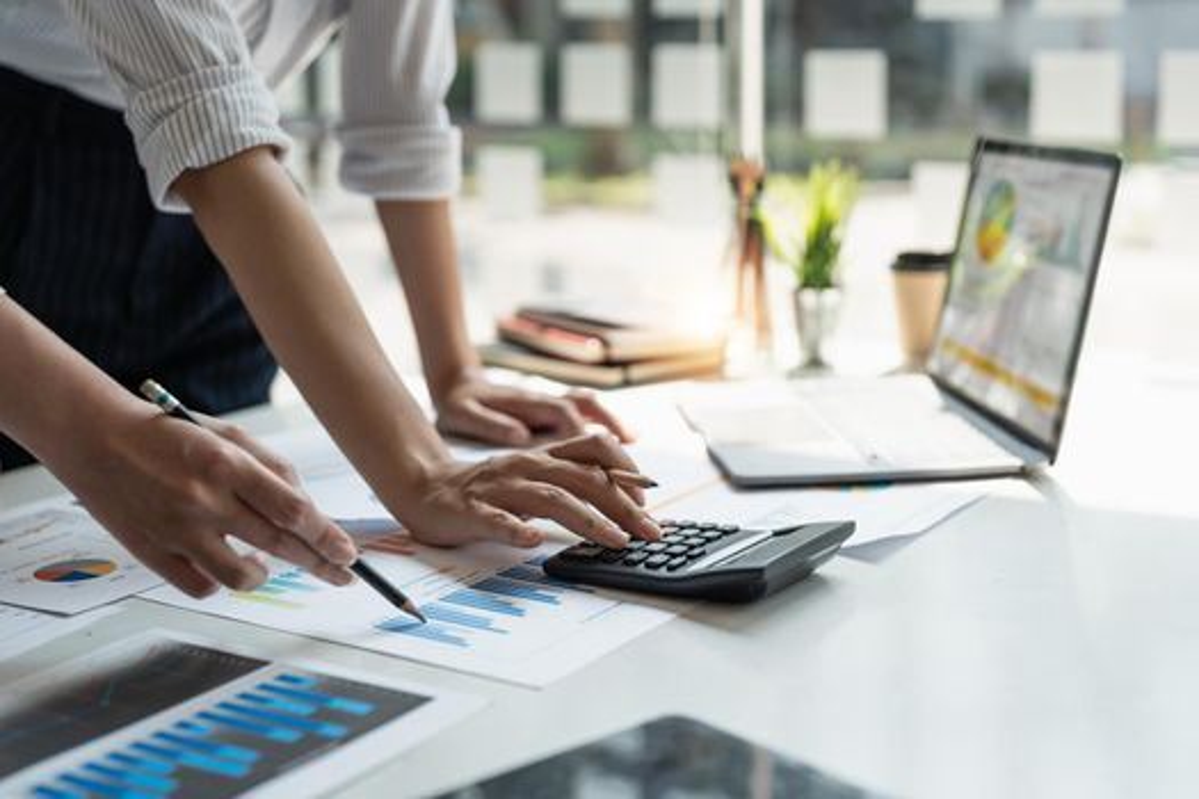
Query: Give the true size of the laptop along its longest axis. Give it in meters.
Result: 0.32
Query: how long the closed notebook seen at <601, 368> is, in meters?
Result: 0.18
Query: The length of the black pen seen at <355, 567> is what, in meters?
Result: 0.19
